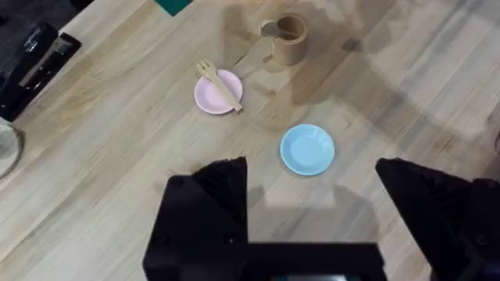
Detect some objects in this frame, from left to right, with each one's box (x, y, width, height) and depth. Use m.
black stapler: [0, 23, 81, 99]; 0.480 m
pink plate: [195, 69, 48, 46]; 0.468 m
wooden fork: [196, 59, 47, 54]; 0.468 m
brown cup: [262, 13, 47, 53]; 0.461 m
light blue plate: [280, 124, 55, 52]; 0.429 m

